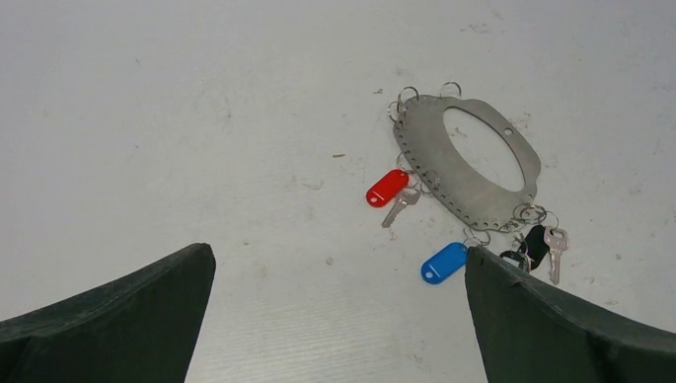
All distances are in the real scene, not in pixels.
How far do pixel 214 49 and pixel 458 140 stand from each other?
29.3 cm

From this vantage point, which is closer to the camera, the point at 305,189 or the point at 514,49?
the point at 305,189

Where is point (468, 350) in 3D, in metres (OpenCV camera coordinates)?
(0.105, 0.129, 0.336)

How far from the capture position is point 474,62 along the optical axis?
48.2 cm

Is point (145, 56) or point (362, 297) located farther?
point (145, 56)

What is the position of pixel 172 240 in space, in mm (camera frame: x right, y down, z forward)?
(-149, 44, 387)

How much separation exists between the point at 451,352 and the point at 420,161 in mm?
178

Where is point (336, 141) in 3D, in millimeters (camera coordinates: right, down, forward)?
(-2, -50, 434)

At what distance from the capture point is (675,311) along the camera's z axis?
346mm

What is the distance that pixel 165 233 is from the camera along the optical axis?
1.281 ft

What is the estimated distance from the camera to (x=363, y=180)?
1.355 ft

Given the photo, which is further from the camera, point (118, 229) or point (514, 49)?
point (514, 49)

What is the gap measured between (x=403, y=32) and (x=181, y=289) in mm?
457

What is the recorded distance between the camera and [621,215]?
15.31 inches

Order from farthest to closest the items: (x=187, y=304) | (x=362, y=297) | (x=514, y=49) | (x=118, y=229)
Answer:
(x=514, y=49) → (x=118, y=229) → (x=362, y=297) → (x=187, y=304)

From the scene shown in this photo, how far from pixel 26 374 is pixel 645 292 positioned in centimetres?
43.1

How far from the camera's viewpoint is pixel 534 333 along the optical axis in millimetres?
89

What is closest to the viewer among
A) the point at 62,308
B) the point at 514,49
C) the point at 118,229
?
the point at 62,308

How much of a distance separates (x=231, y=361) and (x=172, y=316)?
24.6 cm

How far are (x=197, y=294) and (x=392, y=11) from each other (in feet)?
1.560

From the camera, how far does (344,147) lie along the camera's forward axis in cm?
43.1

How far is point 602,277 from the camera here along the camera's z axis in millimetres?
361

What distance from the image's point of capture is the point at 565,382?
0.076m
